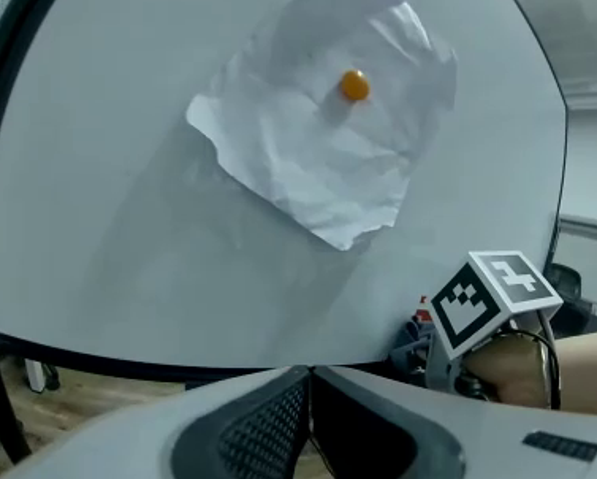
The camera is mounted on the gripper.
**which of pixel <162, 186> and pixel <395, 114> does the camera see from farther away**
Pixel <395, 114>.

**which of pixel <372, 57> and pixel <460, 254> does the camera see from farther away**
Pixel <460, 254>.

**which of pixel <407, 75> and pixel <103, 340> does the camera see from farther away**
Pixel <407, 75>.

**How much distance separates the camera from pixel <477, 175> (inches)?**
About 12.0 inches.

**How distant is pixel <395, 114> from pixel <477, 175> (inches)?**
About 7.4 inches.

